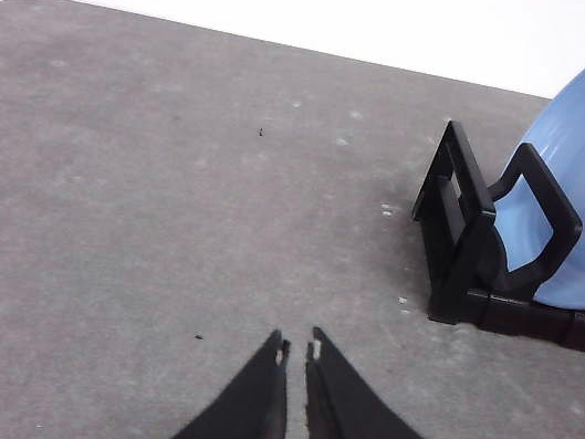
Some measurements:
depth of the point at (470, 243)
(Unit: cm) 27.2 centimetres
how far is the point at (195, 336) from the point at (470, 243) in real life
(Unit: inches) 6.1 inches
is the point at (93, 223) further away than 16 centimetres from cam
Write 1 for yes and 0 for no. 1
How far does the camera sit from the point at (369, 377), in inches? 10.1 inches
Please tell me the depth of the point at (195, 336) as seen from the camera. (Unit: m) 0.258 metres
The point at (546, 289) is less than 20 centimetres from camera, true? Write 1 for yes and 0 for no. 0
